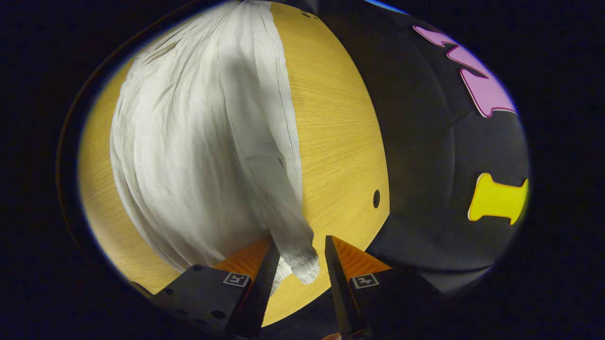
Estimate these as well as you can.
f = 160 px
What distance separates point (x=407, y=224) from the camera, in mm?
439
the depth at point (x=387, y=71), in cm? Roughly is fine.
30
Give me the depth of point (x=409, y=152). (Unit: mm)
376
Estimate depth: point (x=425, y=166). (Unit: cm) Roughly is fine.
34
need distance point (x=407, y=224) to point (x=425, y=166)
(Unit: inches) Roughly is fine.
10
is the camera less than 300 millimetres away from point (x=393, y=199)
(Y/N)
N
